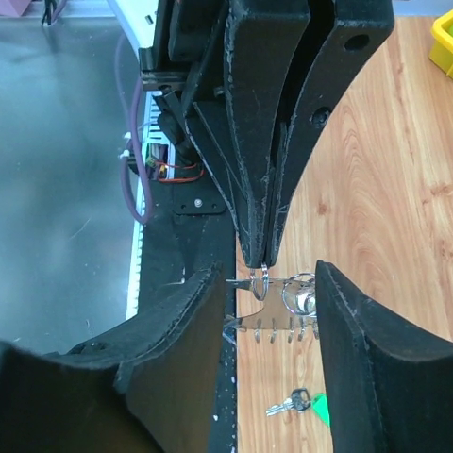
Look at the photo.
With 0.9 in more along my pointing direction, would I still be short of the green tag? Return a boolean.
true
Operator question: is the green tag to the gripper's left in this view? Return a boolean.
false
